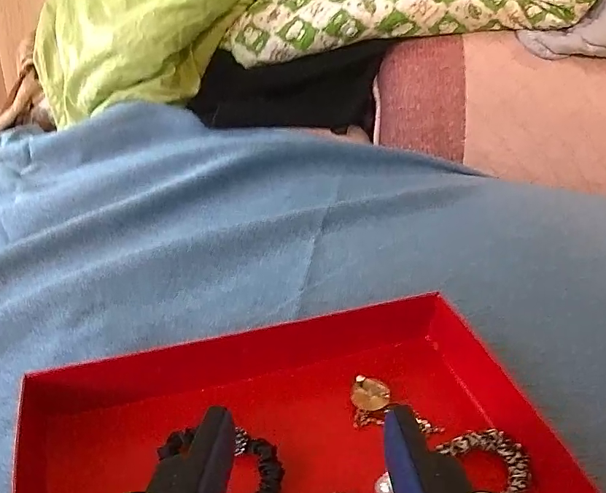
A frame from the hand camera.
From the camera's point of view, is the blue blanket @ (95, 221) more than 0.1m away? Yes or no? Yes.
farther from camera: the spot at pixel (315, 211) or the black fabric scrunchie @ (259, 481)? Probably the spot at pixel (315, 211).
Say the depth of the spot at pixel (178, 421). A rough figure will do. 0.21m.
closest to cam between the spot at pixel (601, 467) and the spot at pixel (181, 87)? It looks like the spot at pixel (601, 467) is nearer.
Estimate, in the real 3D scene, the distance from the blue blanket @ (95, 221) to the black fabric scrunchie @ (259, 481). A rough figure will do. The distance is about 0.26m.
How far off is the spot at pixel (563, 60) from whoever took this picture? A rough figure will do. About 0.48m from the camera.
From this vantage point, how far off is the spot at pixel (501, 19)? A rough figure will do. The camera is 0.48m from the spot at pixel (501, 19).
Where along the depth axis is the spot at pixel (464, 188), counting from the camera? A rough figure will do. The depth is 0.46m.
